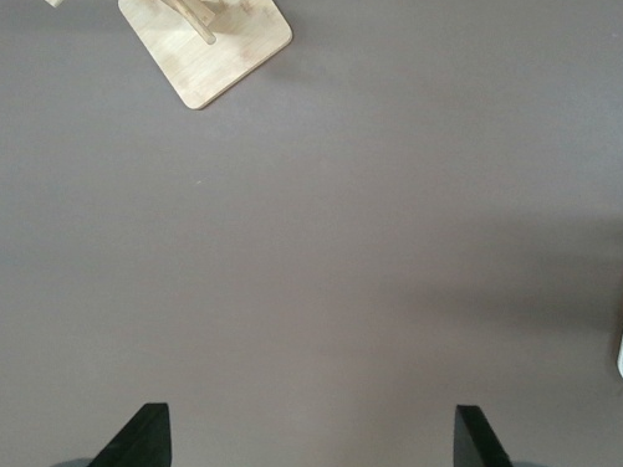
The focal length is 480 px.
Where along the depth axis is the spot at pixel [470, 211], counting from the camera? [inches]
About 23.6 in.
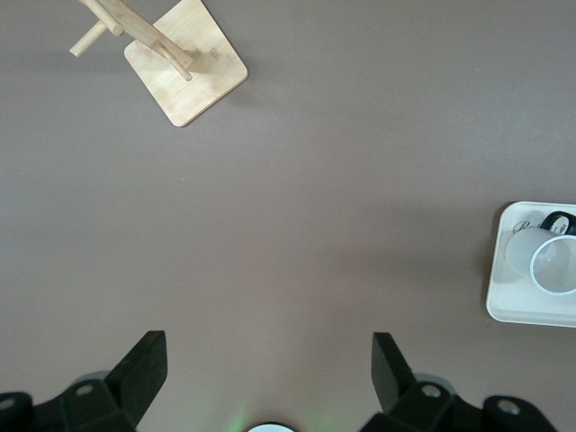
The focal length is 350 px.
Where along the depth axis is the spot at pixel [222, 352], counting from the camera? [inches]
About 27.1 in.
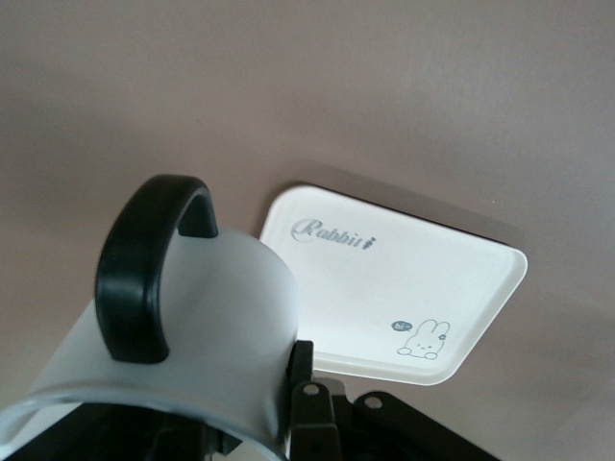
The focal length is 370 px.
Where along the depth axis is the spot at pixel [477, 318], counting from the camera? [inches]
About 18.2 in.
